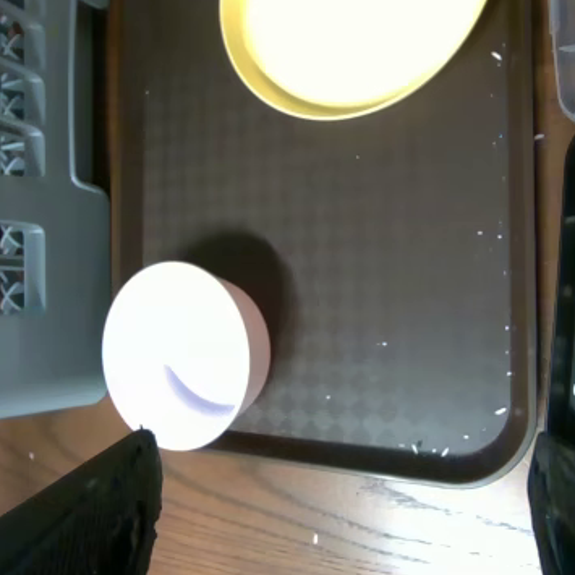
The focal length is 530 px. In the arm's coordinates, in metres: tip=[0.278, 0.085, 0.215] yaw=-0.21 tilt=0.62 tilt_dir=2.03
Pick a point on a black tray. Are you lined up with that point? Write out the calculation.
Black tray: pixel (360, 216)
Going straight down, the gripper lands at: (499, 360)
Gap right in the image: about -0.084 m
Gap up in the image: about 0.088 m
Image right, in the arm's axes = (cos(yaw), sin(yaw)) = (cos(-0.21), sin(-0.21)) = (0.978, -0.208)
Image up, in the arm's axes = (-sin(yaw), cos(yaw)) = (0.208, 0.978)
Move = gap right * image right + gap up * image up = -0.084 * (0.978, -0.208) + 0.088 * (0.208, 0.978) = (-0.064, 0.104) m
New position = tip + move = (0.278, 0.085) + (-0.064, 0.104) = (0.214, 0.189) m
Length of the move = sqrt((-0.064)^2 + 0.104^2) = 0.122 m
Lined up (within 0.02 m)? 0.122 >= 0.02, so no
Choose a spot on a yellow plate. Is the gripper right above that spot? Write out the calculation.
Yellow plate: pixel (334, 54)
Going straight down, the gripper lands at: (499, 360)
Gap right in the image: about -0.101 m
Gap up in the image: about 0.195 m
Image right, in the arm's axes = (cos(yaw), sin(yaw)) = (cos(-0.21), sin(-0.21)) = (0.978, -0.208)
Image up, in the arm's axes = (-sin(yaw), cos(yaw)) = (0.208, 0.978)
Move = gap right * image right + gap up * image up = -0.101 * (0.978, -0.208) + 0.195 * (0.208, 0.978) = (-0.058, 0.212) m
New position = tip + move = (0.278, 0.085) + (-0.058, 0.212) = (0.220, 0.297) m
Length of the move = sqrt((-0.058)^2 + 0.212^2) = 0.220 m
Lined up (within 0.02 m)? 0.220 >= 0.02, so no
